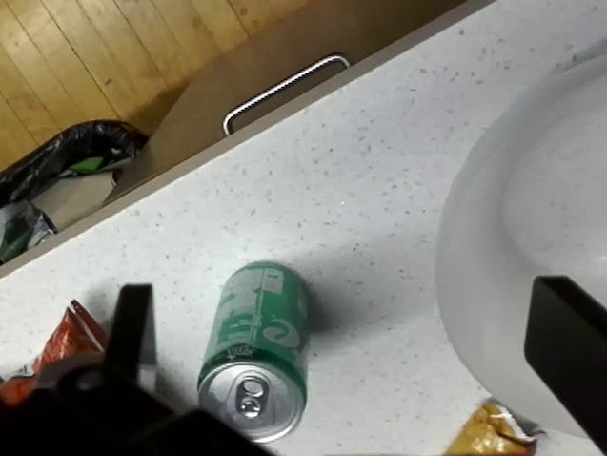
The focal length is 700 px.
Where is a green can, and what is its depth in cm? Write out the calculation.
Pixel: (253, 369)
Edges: (207, 350), (306, 353)
Apparent span = √((306 - 207)² + (353 - 350)²) = 99 px
Physical span ≈ 5.2 cm
Depth = focal length · physical span / apparent span = 700 · 5.2 / 99 = 36.8 cm
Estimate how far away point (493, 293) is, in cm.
38.8
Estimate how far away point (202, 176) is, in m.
0.41
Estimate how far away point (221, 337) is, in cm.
37.6
